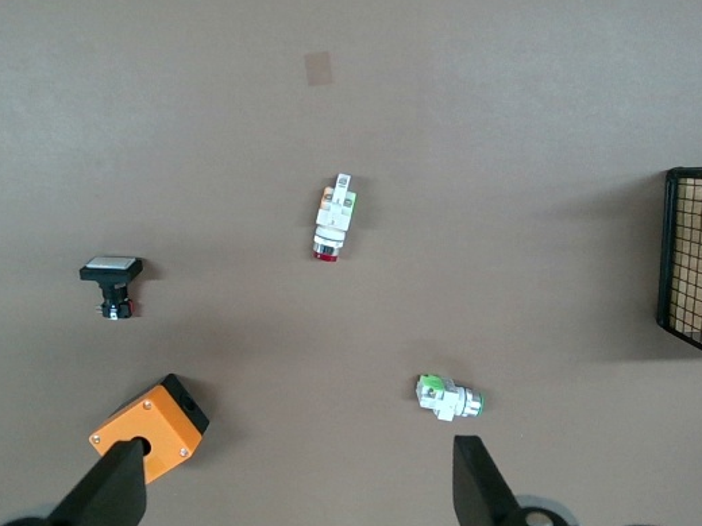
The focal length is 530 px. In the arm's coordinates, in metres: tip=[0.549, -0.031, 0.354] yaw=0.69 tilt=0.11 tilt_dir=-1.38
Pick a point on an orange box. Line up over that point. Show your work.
Orange box: at (149, 421)
Going straight down, the gripper lands at: (344, 248)
Gap right in the image ≈ -0.182 m
Gap up in the image ≈ -0.151 m
Image right, in the arm's axes = (cos(yaw), sin(yaw)) = (cos(0.69), sin(0.69)) = (0.771, 0.637)
Image up, in the arm's axes = (-sin(yaw), cos(yaw)) = (-0.637, 0.771)
Move = gap right * image right + gap up * image up = -0.182 * (0.771, 0.637) + (-0.151) * (-0.637, 0.771) = (-0.044, -0.232) m
Target = tip + move = (0.549, -0.031) + (-0.044, -0.232) = (0.505, -0.263) m
Length of the move = sqrt((-0.044)^2 + (-0.232)^2) = 0.236 m
Lined up already (within 0.02 m)? 0.236 >= 0.02, so no
